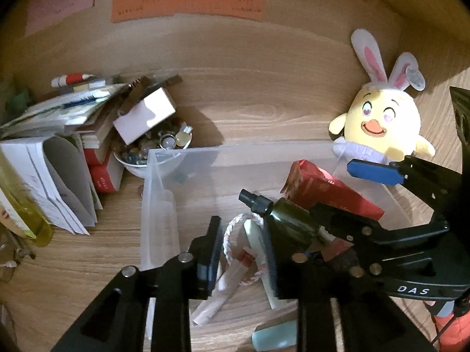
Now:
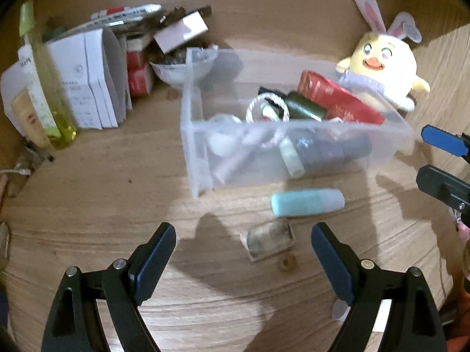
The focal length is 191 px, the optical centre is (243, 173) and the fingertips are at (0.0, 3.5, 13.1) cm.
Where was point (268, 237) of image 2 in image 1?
out of view
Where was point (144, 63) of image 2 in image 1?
[107, 156]
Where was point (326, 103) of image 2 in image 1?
[319, 200]
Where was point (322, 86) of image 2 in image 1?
[315, 182]
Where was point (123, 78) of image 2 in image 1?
[85, 180]
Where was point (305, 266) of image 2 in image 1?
out of view
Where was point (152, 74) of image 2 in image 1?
[119, 165]
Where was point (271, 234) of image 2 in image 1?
out of view
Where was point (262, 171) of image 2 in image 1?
[243, 307]
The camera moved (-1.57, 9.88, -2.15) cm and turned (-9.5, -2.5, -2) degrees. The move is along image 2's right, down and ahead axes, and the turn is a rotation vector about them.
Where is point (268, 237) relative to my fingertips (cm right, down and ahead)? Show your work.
Same point in image 1: out of view, so can't triangulate
Depth by eye ≈ 13.9 cm
Right of the camera ≈ 1.9 cm
Down from the camera ≈ 4.9 cm
Offset = (right, down, depth) − fingertips = (1.9, 4.9, 13.9) − (0.0, 3.5, 13.1) = (1.9, 1.4, 0.8) cm
Between the fingers? maybe
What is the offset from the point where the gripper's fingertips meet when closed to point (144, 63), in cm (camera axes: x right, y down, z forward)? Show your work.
Same point in image 1: (107, 156)
Lens distortion: too large to triangulate
Depth by eye ≈ 20.8 cm
Right of the camera ≈ -13.9 cm
Down from the camera ≈ -15.4 cm
Offset = (right, down, depth) − fingertips = (-13.9, -15.4, 20.8) − (0.0, 3.5, 13.1) = (-13.9, -18.9, 7.7) cm
Between the fingers? no
